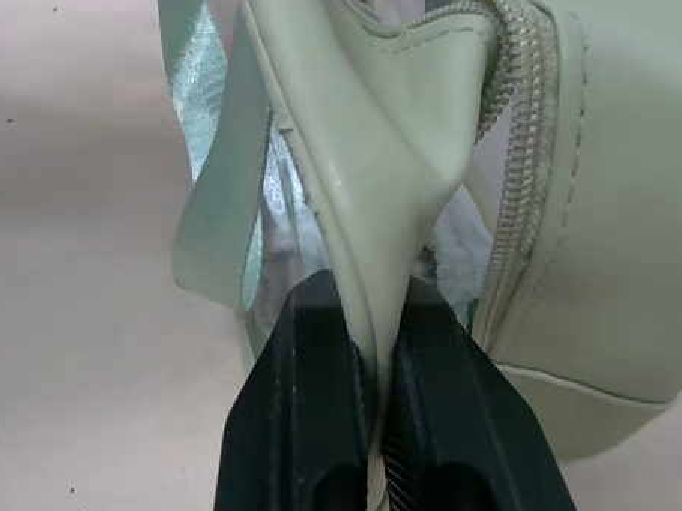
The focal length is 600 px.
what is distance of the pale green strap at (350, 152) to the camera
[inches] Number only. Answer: 2.9
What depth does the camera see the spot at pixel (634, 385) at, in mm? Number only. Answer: 113
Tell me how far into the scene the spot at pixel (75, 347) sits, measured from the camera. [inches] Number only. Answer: 8.0
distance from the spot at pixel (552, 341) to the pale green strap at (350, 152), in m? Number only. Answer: 0.051
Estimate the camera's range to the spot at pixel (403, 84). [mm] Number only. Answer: 83
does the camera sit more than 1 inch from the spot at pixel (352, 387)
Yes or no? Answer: Yes
